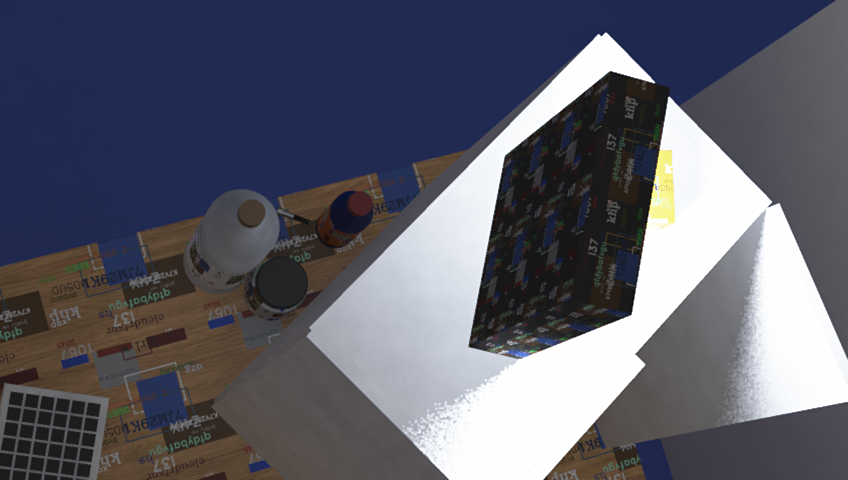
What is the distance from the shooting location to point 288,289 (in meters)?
2.11

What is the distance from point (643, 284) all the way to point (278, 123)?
139.2 cm

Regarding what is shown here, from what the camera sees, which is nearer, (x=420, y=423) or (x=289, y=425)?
(x=420, y=423)

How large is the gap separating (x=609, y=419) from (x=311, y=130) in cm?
91.1

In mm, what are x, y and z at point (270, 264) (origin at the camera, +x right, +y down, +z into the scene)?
(-193, 31, 2108)

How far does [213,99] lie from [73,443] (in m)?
0.92

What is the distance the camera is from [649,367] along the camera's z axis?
6.688 ft

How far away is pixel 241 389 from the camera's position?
1.91 m

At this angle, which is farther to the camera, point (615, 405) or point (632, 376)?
point (615, 405)

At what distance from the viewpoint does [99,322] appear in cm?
213.6

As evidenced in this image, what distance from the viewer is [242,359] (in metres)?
2.17

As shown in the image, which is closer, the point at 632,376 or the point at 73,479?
the point at 632,376

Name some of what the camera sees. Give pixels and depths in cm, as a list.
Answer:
- jar [276,288]: 210.4 cm
- bottle [231,241]: 193.3 cm

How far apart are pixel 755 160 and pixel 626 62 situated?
798 mm

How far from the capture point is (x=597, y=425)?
2.27 meters

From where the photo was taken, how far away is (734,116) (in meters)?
2.40

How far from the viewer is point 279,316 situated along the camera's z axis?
2.15m

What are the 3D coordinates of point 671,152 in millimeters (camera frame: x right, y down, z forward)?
(234, -83, 1588)
